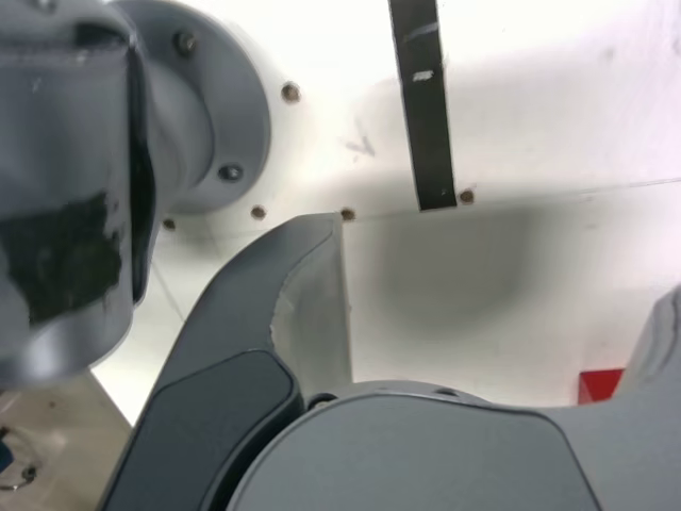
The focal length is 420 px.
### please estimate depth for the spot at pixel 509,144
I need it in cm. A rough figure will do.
The depth is 20 centimetres.

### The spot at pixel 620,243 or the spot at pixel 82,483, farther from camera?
My answer is the spot at pixel 82,483.

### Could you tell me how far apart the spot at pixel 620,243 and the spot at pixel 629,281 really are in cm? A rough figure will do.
roughly 3 centimetres

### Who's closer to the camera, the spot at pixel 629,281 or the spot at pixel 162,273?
The nearer one is the spot at pixel 629,281.

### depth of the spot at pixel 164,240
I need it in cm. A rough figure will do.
About 26 centimetres from the camera.

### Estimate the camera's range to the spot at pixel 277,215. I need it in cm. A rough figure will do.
24 centimetres from the camera.

